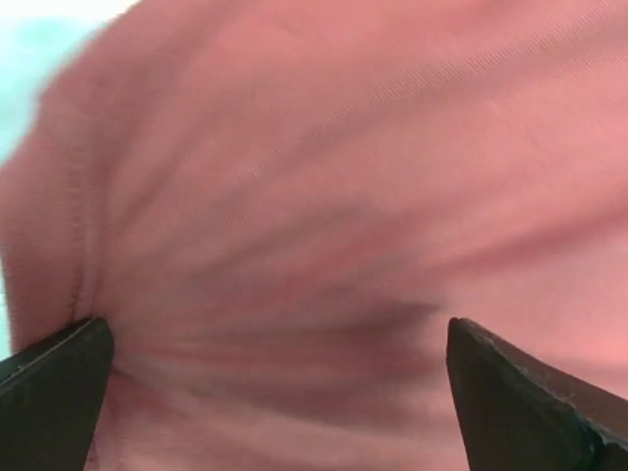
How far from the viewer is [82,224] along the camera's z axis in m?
0.139

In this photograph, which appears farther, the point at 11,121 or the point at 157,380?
the point at 157,380

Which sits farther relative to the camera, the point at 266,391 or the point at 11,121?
the point at 266,391

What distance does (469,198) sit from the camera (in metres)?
0.158

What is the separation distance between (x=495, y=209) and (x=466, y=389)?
0.175 feet

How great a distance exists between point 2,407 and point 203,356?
0.217 ft

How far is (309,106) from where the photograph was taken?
0.146m

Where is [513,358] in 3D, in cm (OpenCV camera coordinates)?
(3.8, 2.4, 11.1)

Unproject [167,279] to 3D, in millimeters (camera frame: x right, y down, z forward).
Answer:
(-37, 11, 148)

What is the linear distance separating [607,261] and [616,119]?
1.61 inches

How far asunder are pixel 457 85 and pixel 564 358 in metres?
0.088

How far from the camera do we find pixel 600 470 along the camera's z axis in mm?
74

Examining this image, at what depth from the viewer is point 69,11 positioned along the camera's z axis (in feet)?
0.428

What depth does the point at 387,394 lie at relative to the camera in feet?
0.553

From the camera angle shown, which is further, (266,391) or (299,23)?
(266,391)

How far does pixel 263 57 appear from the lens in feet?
0.465

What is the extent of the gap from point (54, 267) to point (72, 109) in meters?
0.038

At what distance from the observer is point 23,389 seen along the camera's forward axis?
0.331ft

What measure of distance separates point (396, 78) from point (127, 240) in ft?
0.260

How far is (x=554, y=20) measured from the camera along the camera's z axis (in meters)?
0.151

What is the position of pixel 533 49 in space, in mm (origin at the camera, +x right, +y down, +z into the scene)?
(58, -49, 152)
